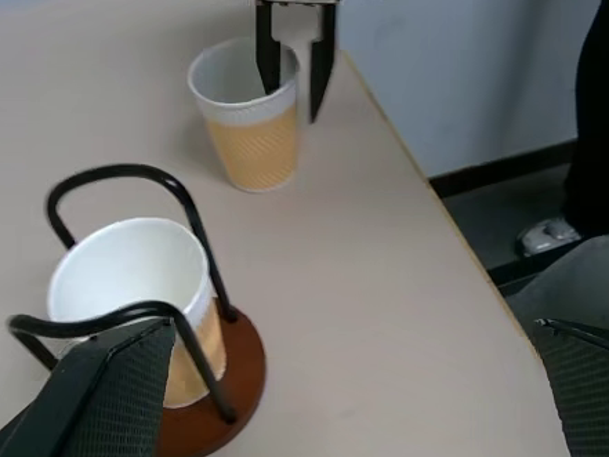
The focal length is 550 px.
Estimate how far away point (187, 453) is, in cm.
28.4
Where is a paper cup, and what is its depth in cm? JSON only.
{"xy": [250, 123], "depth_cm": 35.1}
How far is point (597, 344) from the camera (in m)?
0.08
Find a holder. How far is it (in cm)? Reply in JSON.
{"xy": [199, 430], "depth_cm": 28.9}
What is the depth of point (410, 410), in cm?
30.6
